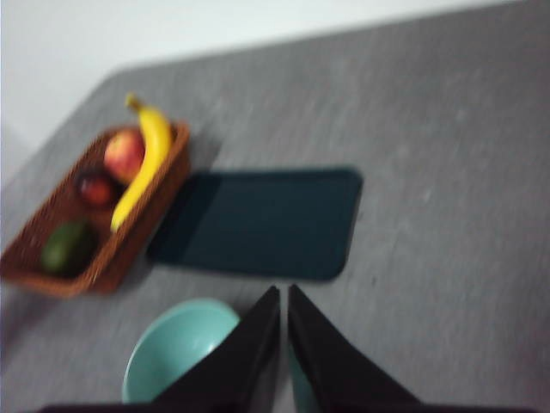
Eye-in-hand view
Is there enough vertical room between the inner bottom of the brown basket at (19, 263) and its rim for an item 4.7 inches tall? No.
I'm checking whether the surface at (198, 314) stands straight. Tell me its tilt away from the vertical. 17 deg.
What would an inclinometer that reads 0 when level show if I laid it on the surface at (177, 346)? 61 deg.
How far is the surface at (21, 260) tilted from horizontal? 78 deg.
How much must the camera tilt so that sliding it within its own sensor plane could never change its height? 44 deg.
